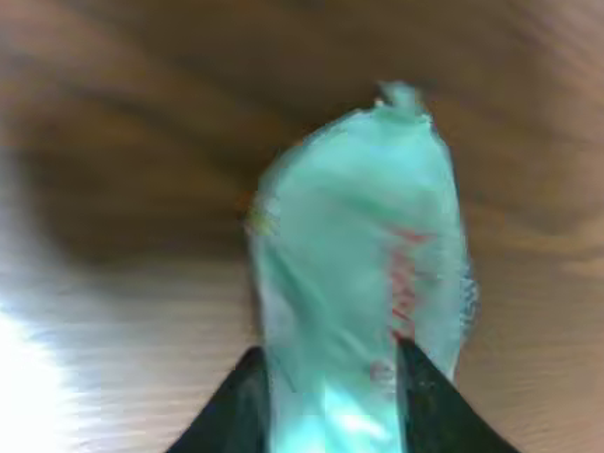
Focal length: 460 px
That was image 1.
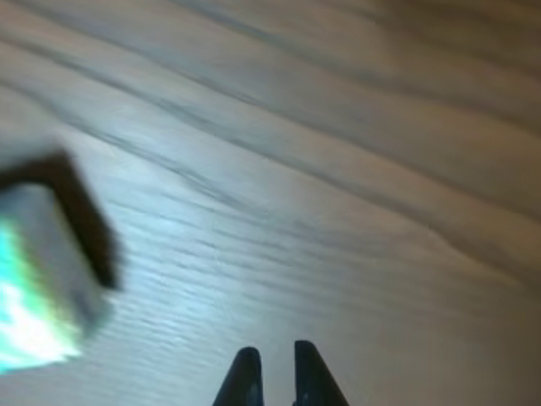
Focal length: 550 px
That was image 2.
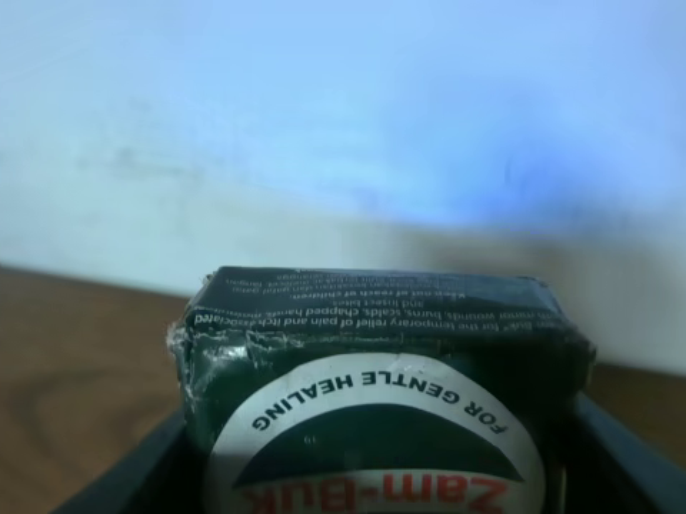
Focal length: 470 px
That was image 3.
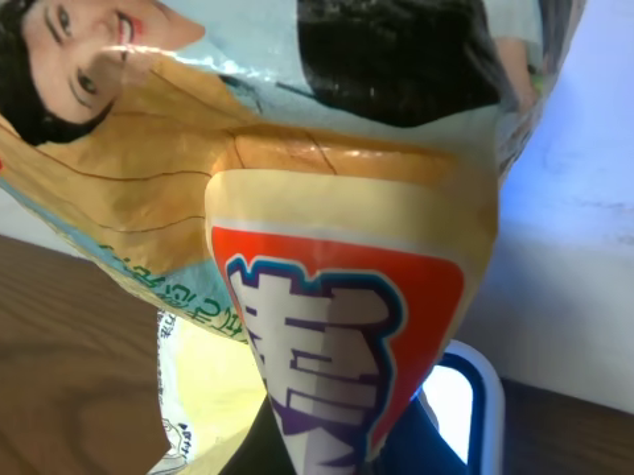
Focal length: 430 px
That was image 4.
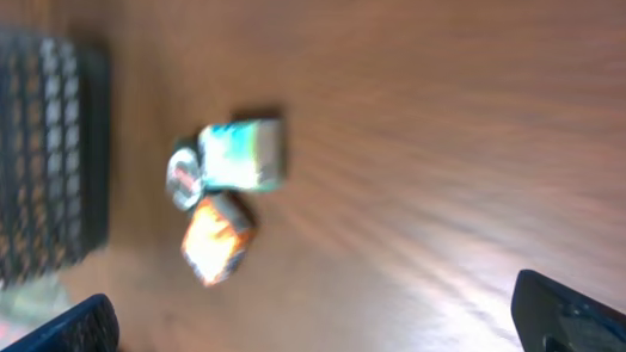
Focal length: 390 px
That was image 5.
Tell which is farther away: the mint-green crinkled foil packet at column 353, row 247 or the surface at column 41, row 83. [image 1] mint-green crinkled foil packet at column 353, row 247
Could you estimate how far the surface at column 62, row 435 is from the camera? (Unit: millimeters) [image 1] 113
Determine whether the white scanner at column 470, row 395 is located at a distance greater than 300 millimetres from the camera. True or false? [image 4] false
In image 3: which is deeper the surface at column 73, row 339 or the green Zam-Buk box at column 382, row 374 surface at column 73, row 339
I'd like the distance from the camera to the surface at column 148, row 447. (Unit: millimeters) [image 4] 252
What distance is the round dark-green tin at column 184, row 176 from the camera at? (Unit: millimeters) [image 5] 377
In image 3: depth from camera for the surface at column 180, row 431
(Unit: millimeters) 78
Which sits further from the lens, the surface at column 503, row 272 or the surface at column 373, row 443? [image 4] surface at column 503, row 272
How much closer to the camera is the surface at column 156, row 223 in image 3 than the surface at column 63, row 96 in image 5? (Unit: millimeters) 192
